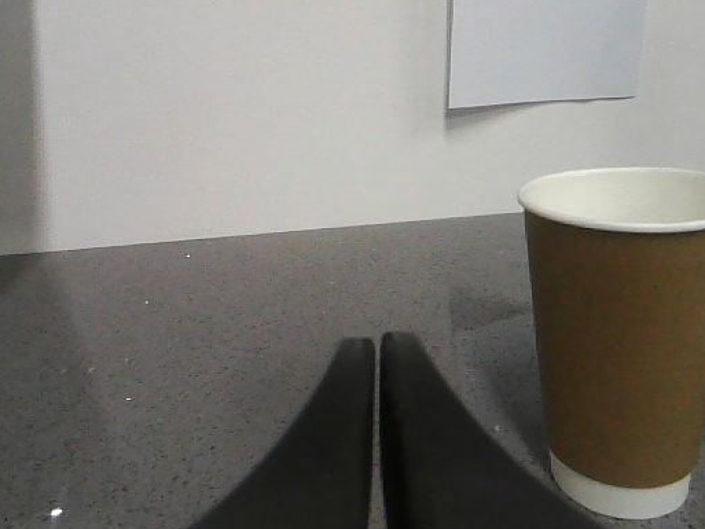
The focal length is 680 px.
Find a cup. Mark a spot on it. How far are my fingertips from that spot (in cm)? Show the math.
Where the fingertips would meet: at (376, 379), depth ≈ 12.0 cm
Cup: at (632, 245), depth ≈ 24.0 cm
Forward = object depth - fingertip depth = 24.0 - 12.0 = 12.0 cm
Right of the fingertips ≈ 9.0 cm
Down from the fingertips ≈ -1.7 cm
Total distance = √(forward² + right² + down²) = √(12.0² + 9.0² + (-1.7)²) = 15.1 cm
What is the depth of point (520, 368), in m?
0.393
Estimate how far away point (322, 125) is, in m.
0.658
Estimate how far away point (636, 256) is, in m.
0.241
